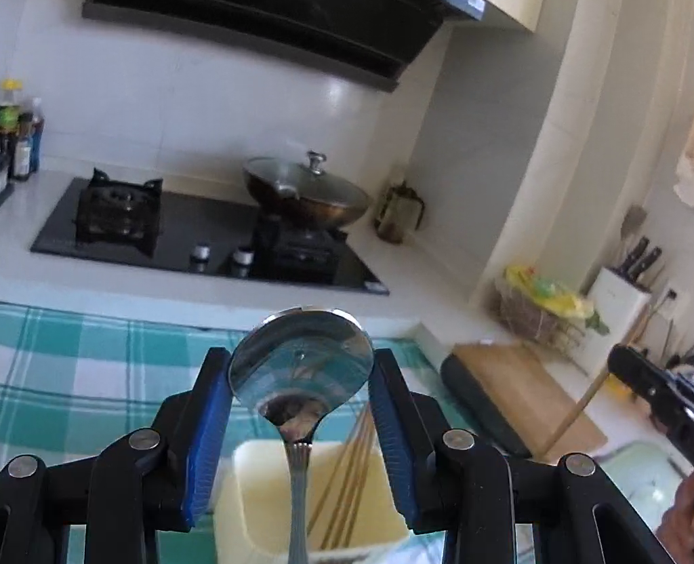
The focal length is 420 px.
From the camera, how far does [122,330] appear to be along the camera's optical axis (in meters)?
0.598

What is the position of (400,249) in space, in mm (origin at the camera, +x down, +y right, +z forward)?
(-97, 163, 1268)

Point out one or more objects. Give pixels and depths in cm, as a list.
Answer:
- shiny steel spoon (299, 381): 11.7 cm
- cream plastic utensil holder (248, 544): 27.9 cm

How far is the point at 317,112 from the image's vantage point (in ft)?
3.793

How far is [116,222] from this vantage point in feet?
2.482

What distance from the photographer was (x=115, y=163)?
991 mm

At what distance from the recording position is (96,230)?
718mm

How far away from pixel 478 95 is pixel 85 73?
108.7 centimetres

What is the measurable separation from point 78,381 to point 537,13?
1.266 meters

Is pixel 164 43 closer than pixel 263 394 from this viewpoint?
No

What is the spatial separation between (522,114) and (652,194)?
44.5 cm

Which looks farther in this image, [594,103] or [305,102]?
[305,102]

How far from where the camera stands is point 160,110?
3.198 feet

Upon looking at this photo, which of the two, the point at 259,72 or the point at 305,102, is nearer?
the point at 259,72

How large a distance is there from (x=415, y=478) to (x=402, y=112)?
4.360ft

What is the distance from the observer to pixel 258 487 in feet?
1.250

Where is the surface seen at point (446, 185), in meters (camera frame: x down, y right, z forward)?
(-0.277, 0.297, 1.180)

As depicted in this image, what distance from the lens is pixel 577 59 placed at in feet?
2.689
